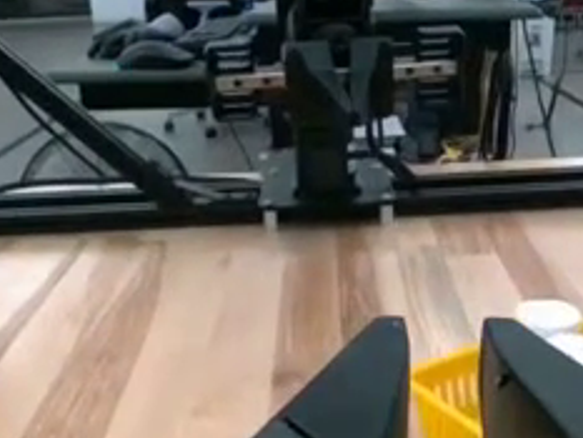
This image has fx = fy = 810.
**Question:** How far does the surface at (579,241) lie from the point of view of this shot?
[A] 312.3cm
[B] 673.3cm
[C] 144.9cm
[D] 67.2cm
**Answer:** D

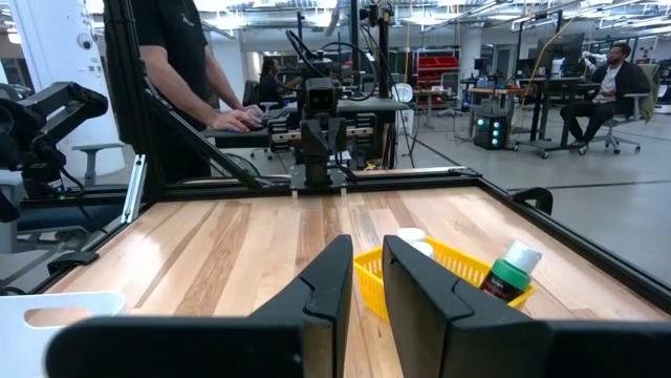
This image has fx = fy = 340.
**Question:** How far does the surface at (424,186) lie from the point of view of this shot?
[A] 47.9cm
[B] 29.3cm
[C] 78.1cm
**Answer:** C

